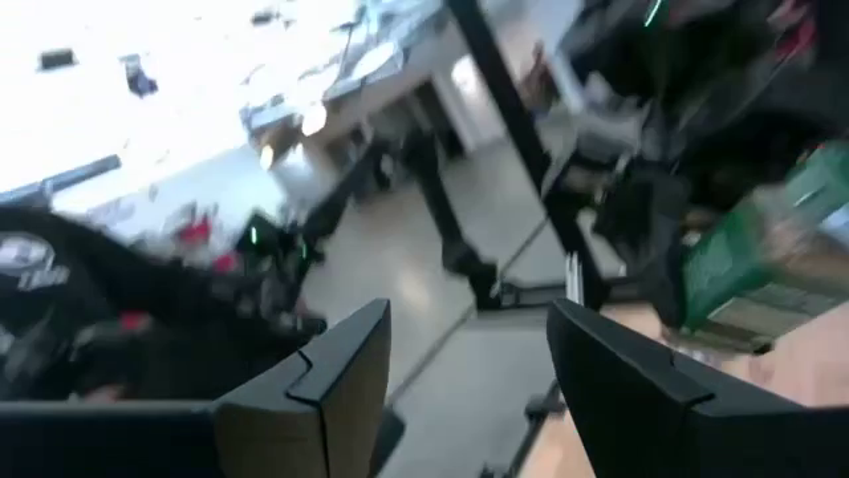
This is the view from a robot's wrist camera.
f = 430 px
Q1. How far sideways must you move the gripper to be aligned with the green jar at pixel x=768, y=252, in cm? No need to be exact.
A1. right: 12

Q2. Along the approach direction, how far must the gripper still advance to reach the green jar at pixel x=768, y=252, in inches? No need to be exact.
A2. 2

